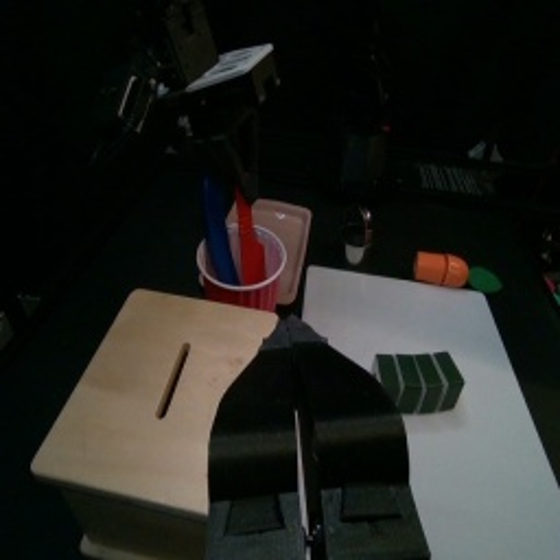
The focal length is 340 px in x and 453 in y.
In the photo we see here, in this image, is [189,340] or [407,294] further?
[407,294]

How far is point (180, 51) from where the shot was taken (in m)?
0.278

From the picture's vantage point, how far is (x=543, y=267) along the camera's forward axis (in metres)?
0.595

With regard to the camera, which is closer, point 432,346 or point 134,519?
point 134,519

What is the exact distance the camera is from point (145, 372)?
10.61 inches

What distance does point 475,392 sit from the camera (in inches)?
15.90

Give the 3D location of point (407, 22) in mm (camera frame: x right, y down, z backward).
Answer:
(294, -456, -769)

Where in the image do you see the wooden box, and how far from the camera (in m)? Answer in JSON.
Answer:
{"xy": [165, 397], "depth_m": 0.260}

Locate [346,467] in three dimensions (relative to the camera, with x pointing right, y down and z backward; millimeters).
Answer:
(14, 29, -72)

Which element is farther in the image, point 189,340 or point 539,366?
point 539,366

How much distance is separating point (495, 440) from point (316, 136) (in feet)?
2.179

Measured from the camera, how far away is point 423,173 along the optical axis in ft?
2.582

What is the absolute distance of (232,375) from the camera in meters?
0.267

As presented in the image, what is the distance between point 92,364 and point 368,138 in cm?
56.3

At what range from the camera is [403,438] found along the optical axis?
7.2 cm

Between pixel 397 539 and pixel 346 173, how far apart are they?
0.660 meters

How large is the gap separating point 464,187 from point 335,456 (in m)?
0.817

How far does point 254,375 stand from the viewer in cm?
9.8
